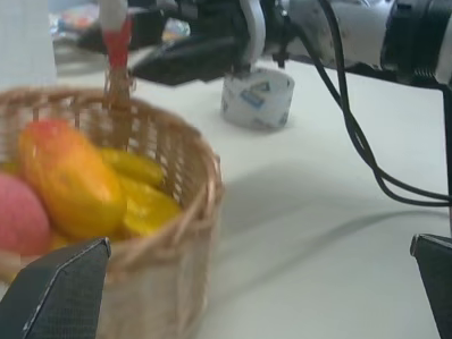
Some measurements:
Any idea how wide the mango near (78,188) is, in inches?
My estimate is 1.8 in.
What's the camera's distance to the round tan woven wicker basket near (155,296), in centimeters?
About 20.6 cm from the camera.
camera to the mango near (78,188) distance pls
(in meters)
Close to 0.272 m.
